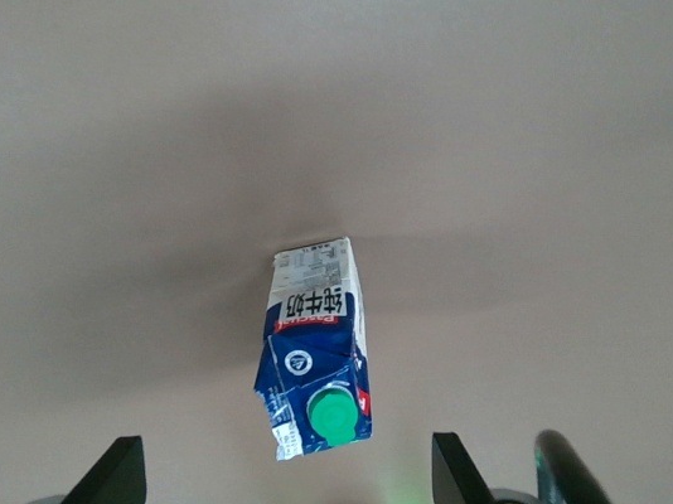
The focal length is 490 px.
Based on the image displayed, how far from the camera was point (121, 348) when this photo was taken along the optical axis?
0.517m

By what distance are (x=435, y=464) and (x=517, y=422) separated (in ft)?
1.630

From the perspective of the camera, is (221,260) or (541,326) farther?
(541,326)

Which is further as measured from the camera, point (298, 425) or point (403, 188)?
point (403, 188)

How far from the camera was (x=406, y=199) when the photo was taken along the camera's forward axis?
1.526ft

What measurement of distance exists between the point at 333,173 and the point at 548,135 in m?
0.197

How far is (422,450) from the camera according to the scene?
1.958ft

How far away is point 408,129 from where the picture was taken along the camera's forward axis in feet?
1.438

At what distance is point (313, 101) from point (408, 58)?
0.288ft

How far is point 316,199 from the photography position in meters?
0.461

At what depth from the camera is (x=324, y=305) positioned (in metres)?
0.361

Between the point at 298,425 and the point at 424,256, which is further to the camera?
the point at 424,256

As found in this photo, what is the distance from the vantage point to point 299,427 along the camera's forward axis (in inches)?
12.25

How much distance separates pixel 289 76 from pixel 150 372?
349mm

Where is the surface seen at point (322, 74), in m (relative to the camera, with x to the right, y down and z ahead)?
(-0.013, -0.150, 0.417)

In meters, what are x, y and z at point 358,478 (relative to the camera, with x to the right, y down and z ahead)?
(0.028, 0.288, 0.612)

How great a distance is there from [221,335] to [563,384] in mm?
394

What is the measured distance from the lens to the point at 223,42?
1.320 ft

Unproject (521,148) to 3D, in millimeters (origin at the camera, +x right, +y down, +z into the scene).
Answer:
(168, -94, 450)

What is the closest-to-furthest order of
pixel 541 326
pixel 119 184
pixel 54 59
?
pixel 54 59 < pixel 119 184 < pixel 541 326

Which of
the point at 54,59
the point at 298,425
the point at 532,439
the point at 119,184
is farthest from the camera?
the point at 532,439

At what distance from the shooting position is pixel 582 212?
478mm

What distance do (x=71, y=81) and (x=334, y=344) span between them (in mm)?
316
